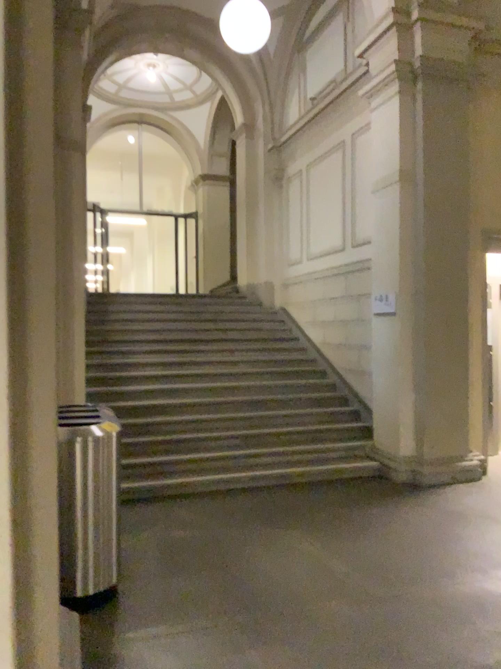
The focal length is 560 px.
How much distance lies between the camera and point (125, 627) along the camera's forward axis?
2945mm

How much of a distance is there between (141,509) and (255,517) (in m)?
1.03

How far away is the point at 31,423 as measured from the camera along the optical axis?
208cm

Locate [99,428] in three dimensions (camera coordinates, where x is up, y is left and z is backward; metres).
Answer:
(-0.55, 0.88, -3.23)

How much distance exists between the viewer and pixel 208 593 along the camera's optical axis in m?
3.31

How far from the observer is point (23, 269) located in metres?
2.06

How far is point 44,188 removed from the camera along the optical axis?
6.82ft

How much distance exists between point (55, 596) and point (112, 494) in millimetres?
1144

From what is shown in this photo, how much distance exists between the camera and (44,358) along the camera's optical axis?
2.08 metres

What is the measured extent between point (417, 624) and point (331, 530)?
1391 mm

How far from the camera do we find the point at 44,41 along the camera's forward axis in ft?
6.81

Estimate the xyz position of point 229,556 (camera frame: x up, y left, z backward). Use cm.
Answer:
(-153, 15, -384)

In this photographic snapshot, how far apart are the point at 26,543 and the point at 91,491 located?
1.02 m

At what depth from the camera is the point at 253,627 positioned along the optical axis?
2.92 metres

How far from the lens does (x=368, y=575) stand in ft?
11.6

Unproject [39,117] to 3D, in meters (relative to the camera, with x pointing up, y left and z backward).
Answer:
(0.80, 0.79, -2.08)
